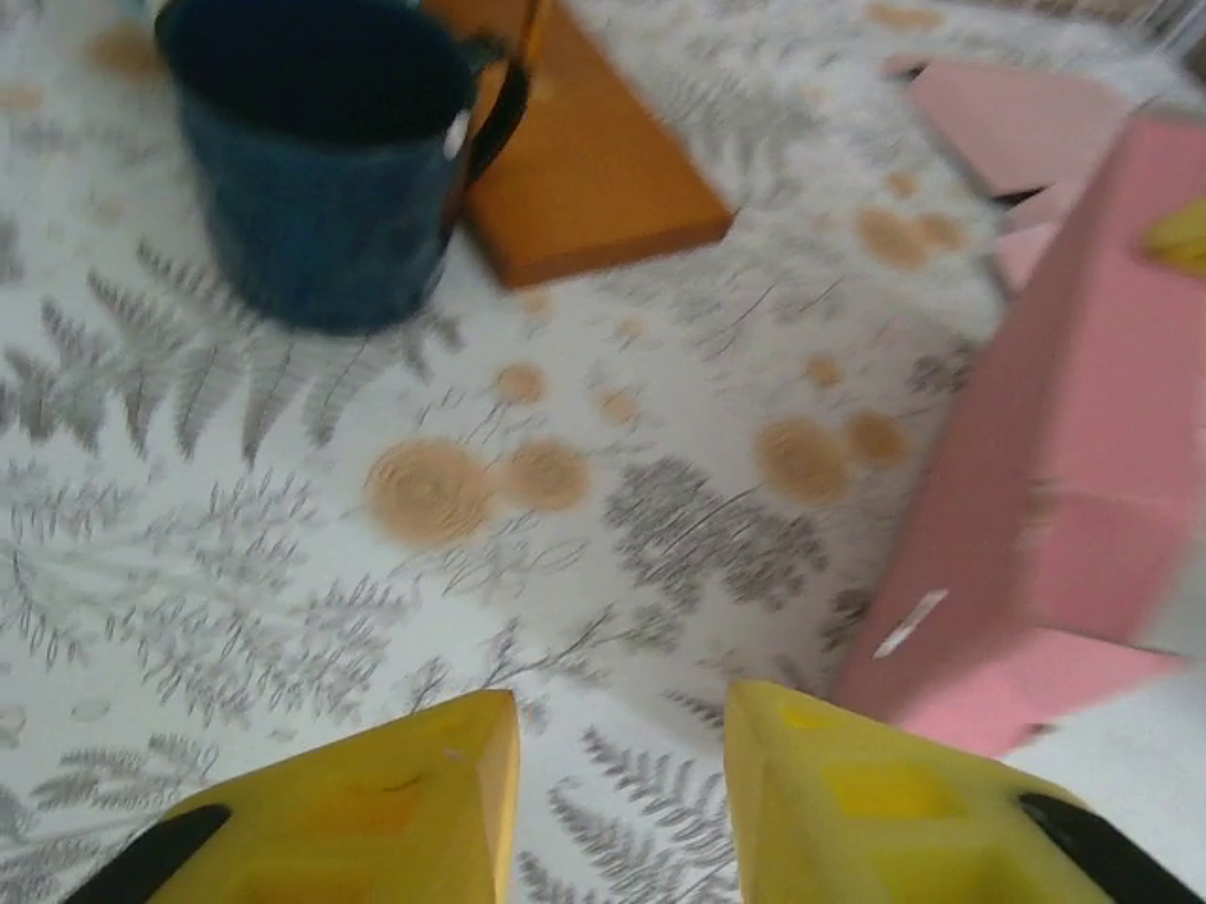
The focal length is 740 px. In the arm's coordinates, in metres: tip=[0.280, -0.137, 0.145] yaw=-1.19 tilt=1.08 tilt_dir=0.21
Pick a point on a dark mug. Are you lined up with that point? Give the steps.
Dark mug: at (325, 108)
Spot straight below the gripper: (484, 845)
Error right in the picture ≈ -0.084 m
Error up in the picture ≈ 0.221 m
Picture right, in the arm's axes = (cos(yaw), sin(yaw)) = (cos(-1.19), sin(-1.19)) = (0.372, -0.928)
Picture up, in the arm's axes = (-sin(yaw), cos(yaw)) = (0.928, 0.372)
Move = error right * picture right + error up * picture up = -0.084 * (0.372, -0.928) + 0.221 * (0.928, 0.372) = (0.174, 0.160) m
Goal = tip + move = (0.280, -0.137) + (0.174, 0.160) = (0.454, 0.023) m
Distance to move = sqrt(0.174^2 + 0.160^2) = 0.236 m
Lined up (within 0.02 m)? 0.236 >= 0.02, so no
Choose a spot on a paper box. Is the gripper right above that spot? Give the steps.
Paper box: at (1044, 537)
Spot straight below the gripper: (484, 845)
Error right in the picture ≈ 0.086 m
Error up in the picture ≈ 0.039 m
Picture right, in the arm's axes = (cos(yaw), sin(yaw)) = (cos(-1.19), sin(-1.19)) = (0.372, -0.928)
Picture up, in the arm's axes = (-sin(yaw), cos(yaw)) = (0.928, 0.372)
Move = error right * picture right + error up * picture up = 0.086 * (0.372, -0.928) + 0.039 * (0.928, 0.372) = (0.068, -0.065) m
Goal = tip + move = (0.280, -0.137) + (0.068, -0.065) = (0.348, -0.202) m
Distance to move = sqrt(0.068^2 + (-0.065)^2) = 0.094 m
Lined up (within 0.02 m)? 0.094 >= 0.02, so no
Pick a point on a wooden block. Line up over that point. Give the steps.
Wooden block: at (592, 189)
Spot straight below the gripper: (484, 845)
Error right in the picture ≈ 0.021 m
Error up in the picture ≈ 0.252 m
Picture right, in the arm's axes = (cos(yaw), sin(yaw)) = (cos(-1.19), sin(-1.19)) = (0.372, -0.928)
Picture up, in the arm's axes = (-sin(yaw), cos(yaw)) = (0.928, 0.372)
Move = error right * picture right + error up * picture up = 0.021 * (0.372, -0.928) + 0.252 * (0.928, 0.372) = (0.242, 0.074) m
Goal = tip + move = (0.280, -0.137) + (0.242, 0.074) = (0.522, -0.063) m
Distance to move = sqrt(0.242^2 + 0.074^2) = 0.253 m
Lined up to begin with (within 0.02 m)? 0.253 >= 0.02, so no
